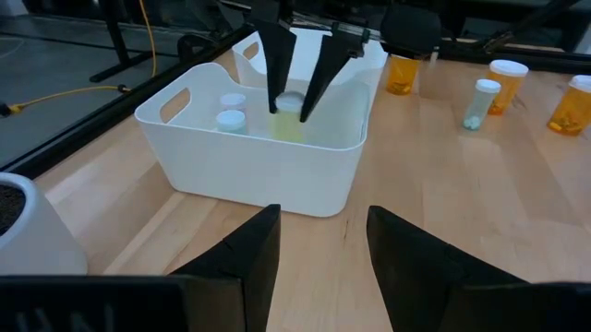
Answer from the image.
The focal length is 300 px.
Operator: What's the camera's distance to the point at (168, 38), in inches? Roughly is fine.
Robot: 120 inches
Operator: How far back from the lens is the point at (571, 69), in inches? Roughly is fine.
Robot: 22 inches
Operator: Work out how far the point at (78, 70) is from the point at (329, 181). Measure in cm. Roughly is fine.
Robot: 292 centimeters
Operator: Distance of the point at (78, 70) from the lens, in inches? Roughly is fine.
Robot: 94 inches
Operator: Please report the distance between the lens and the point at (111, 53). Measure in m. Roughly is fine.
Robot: 2.73 meters
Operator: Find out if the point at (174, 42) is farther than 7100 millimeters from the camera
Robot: no
